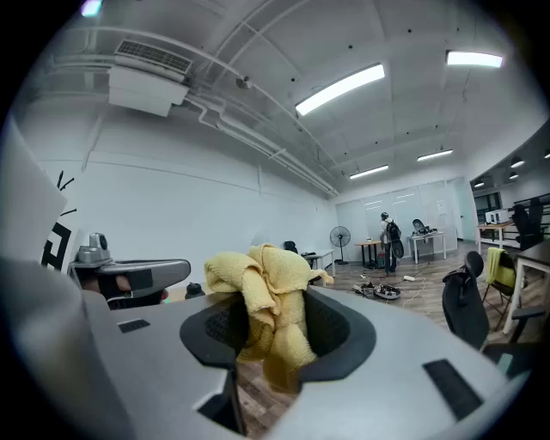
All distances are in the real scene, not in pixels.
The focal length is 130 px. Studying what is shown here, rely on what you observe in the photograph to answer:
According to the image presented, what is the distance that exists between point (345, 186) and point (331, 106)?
3.617 meters

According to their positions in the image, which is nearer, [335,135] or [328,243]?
[335,135]

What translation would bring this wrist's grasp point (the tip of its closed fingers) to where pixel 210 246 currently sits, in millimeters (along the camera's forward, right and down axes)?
(1698, -961, 309)

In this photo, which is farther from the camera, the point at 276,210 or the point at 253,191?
the point at 276,210

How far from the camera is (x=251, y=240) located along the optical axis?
238.3 centimetres

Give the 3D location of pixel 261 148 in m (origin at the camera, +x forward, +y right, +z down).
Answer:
(2.483, -0.308, -1.506)

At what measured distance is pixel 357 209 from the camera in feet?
16.271

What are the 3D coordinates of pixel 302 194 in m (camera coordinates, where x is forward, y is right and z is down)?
(4.332, 0.882, -0.910)

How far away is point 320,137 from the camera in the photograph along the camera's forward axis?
3575mm

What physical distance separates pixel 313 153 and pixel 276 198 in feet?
8.459

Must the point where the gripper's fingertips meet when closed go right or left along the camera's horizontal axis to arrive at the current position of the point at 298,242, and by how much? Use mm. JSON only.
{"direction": "right", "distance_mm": 595}

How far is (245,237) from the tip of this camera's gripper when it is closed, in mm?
2271

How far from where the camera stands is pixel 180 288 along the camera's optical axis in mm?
1214

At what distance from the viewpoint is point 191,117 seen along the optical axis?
6.139ft

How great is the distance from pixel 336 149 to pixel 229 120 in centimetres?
380.4

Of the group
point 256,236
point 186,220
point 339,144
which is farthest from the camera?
point 339,144

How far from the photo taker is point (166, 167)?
1.497 m

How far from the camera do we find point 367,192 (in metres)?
4.663

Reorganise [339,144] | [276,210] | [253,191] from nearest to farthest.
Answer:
1. [253,191]
2. [276,210]
3. [339,144]

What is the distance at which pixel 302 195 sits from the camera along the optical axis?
4313mm

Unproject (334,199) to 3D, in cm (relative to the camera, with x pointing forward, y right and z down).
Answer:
(573.7, 267.3, -100.8)

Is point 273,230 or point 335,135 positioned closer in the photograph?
point 273,230

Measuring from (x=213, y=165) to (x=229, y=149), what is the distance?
61.6 cm

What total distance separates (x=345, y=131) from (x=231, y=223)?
4071mm

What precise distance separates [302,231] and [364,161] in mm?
3926

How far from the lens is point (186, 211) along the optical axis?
1.647 meters

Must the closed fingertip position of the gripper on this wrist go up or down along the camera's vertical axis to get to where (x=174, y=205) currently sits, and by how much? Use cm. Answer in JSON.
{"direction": "up", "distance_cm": 27.0}
